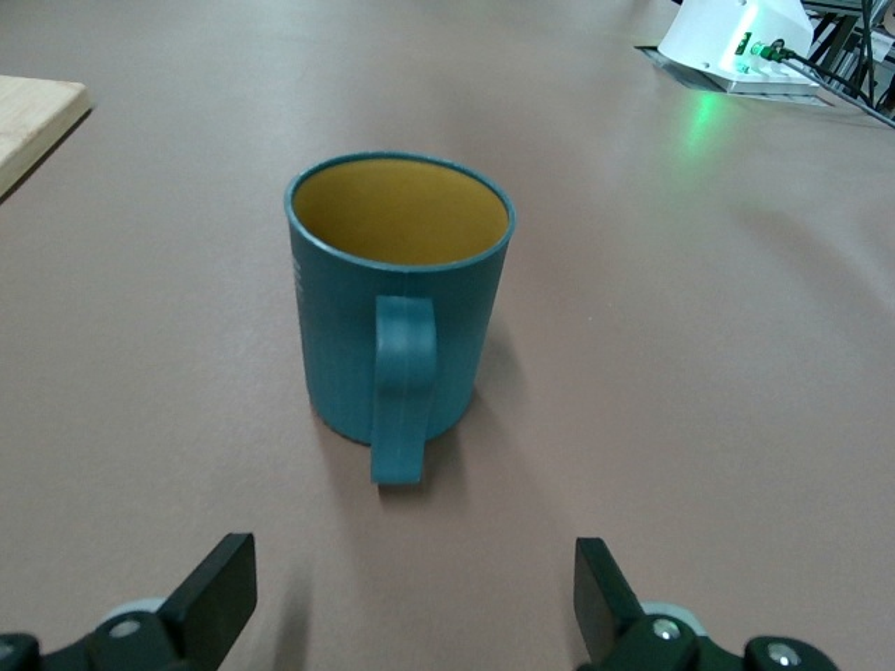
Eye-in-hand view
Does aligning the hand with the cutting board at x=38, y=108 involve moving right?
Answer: no
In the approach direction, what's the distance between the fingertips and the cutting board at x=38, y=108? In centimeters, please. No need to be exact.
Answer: 23 centimeters
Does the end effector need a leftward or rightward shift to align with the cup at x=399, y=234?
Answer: left
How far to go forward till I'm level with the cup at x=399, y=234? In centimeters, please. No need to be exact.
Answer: 7 centimeters
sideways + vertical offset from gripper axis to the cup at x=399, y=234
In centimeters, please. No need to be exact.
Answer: 1 centimeter to the left / 10 centimeters up
